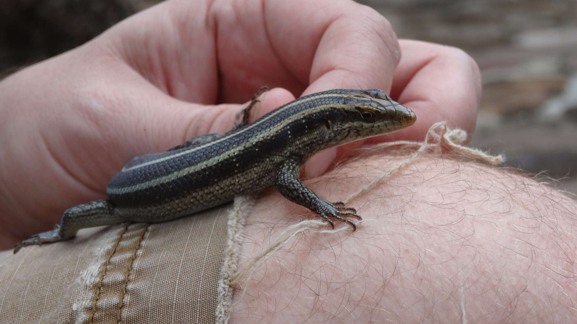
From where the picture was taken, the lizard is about 92 mm away.
